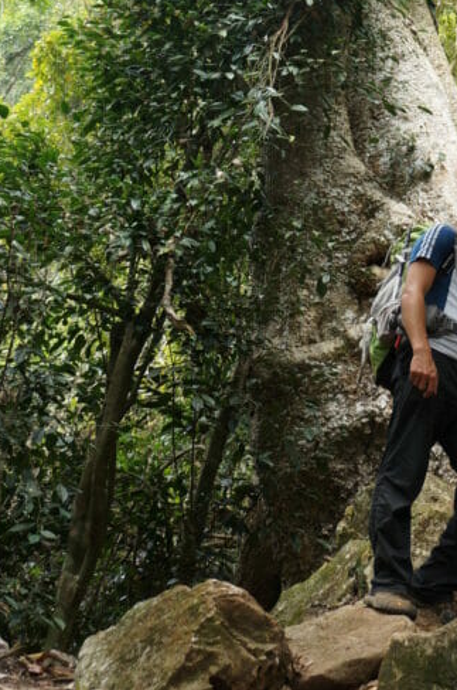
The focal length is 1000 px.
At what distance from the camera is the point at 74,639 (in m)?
6.09

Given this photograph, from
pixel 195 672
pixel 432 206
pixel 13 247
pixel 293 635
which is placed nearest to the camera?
pixel 195 672

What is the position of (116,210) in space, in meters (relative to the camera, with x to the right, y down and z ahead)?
(-0.66, -0.81, 6.00)

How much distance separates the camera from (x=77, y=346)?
616 cm

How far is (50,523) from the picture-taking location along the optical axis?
19.5ft

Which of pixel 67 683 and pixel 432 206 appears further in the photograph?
pixel 432 206

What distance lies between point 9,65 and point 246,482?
19.9 m

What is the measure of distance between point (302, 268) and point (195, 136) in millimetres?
1128

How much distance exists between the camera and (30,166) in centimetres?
580

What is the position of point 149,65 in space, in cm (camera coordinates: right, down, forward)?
(-53, -187, 664)

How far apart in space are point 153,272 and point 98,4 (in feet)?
7.21

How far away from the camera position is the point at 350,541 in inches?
208

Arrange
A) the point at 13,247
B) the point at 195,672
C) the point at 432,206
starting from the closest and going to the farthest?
the point at 195,672, the point at 13,247, the point at 432,206

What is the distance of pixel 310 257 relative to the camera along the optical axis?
675 cm

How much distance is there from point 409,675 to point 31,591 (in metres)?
3.18

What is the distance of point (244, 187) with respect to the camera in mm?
5945

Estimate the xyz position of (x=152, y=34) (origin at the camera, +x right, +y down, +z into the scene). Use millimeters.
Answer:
(-519, -2102, 6686)

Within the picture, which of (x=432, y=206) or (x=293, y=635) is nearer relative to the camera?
(x=293, y=635)

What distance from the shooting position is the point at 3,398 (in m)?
5.61

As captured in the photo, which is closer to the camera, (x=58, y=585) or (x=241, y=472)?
(x=58, y=585)

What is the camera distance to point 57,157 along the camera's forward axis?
20.0 ft

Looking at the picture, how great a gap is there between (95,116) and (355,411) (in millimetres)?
2645

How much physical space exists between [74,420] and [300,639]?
8.72ft
